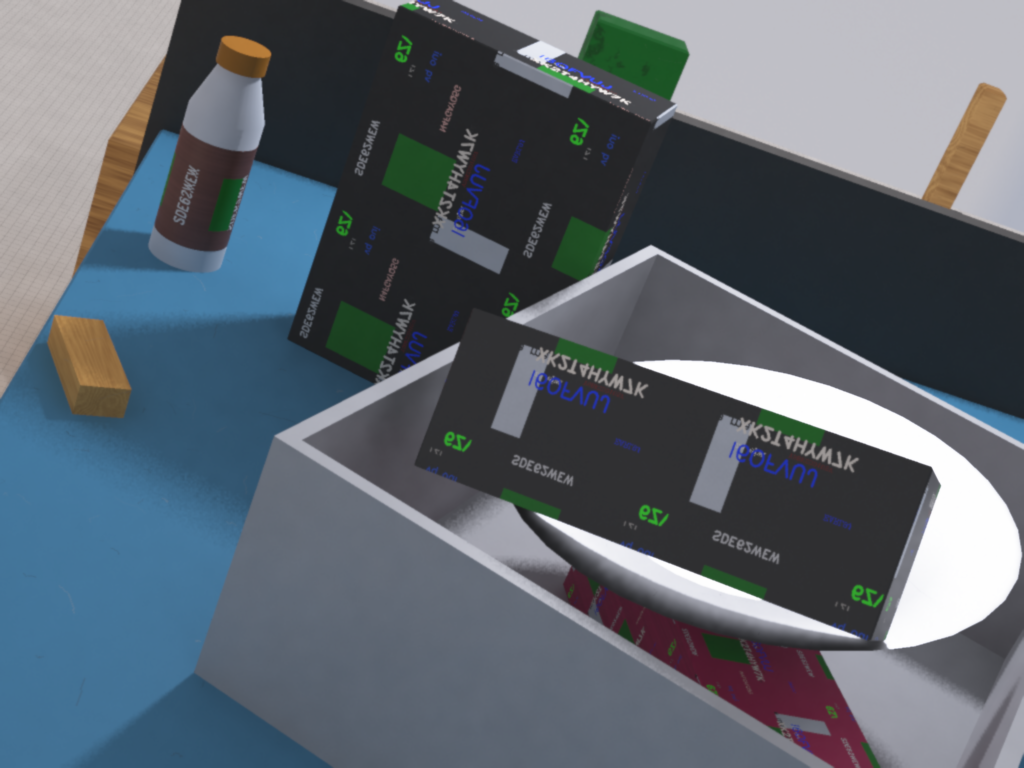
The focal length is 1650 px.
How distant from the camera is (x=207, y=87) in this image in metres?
0.974

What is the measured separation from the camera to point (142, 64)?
388.9 cm

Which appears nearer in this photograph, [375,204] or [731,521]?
[731,521]

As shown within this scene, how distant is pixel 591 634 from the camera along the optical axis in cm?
60.0

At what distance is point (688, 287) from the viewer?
3.192 feet

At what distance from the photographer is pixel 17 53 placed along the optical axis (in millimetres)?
3669

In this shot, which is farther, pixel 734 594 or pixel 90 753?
pixel 734 594

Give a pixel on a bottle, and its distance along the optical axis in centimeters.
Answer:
(212, 160), 98.1 centimeters

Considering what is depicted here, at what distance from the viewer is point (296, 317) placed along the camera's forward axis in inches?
38.35

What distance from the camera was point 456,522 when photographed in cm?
86.4

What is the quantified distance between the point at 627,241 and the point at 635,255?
0.281 metres

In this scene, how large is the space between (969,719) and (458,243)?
377 millimetres

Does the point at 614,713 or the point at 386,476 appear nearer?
the point at 614,713

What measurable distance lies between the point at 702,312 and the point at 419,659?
0.396 m

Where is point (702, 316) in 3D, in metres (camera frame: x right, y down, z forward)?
(0.112, -0.040, 0.974)

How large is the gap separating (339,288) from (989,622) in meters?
0.420

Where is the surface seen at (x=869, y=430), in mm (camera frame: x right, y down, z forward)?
(186, 24, 861)

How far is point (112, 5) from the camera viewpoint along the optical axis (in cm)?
418.3
